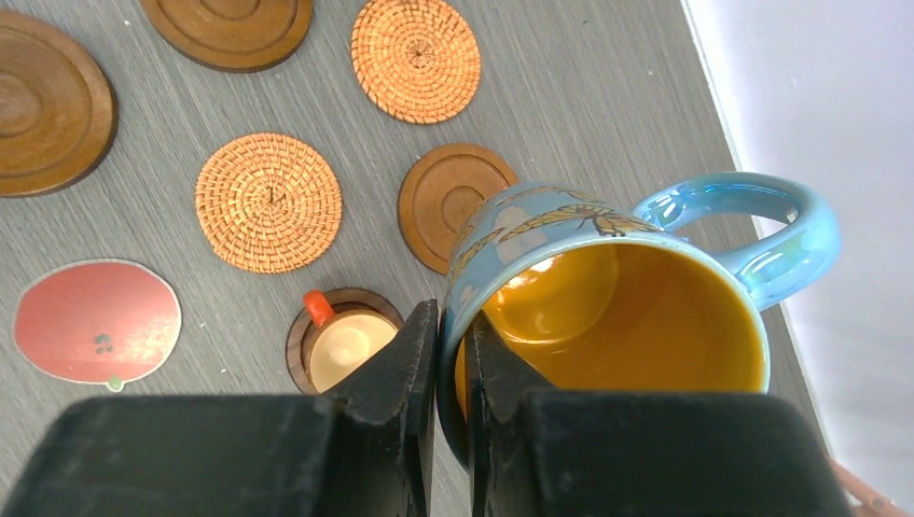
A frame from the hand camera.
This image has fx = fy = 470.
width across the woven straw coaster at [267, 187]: 95 mm
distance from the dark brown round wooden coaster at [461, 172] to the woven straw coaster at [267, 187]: 147 mm
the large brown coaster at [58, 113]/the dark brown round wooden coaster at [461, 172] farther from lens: The dark brown round wooden coaster
